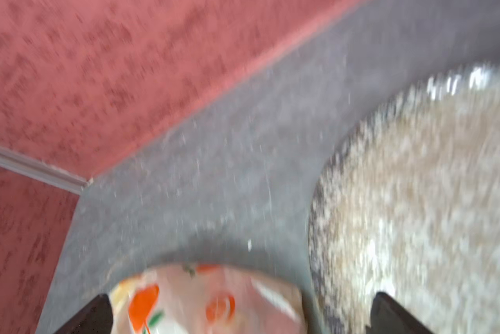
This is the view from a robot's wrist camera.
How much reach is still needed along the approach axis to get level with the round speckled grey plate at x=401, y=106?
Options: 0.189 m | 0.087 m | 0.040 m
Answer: 0.189 m
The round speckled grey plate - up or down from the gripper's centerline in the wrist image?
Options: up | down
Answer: up
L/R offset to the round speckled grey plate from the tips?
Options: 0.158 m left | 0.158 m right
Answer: 0.158 m right
